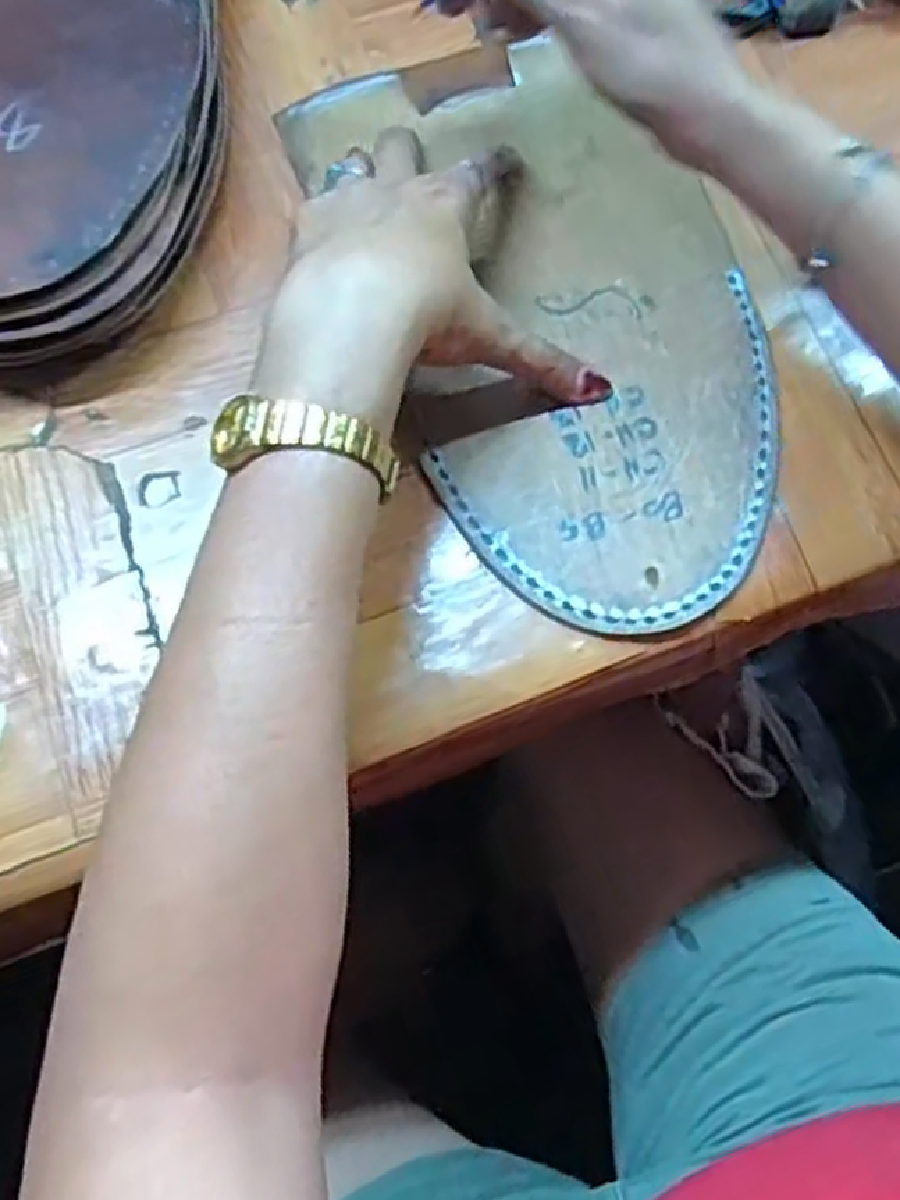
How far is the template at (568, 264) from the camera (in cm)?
44.3
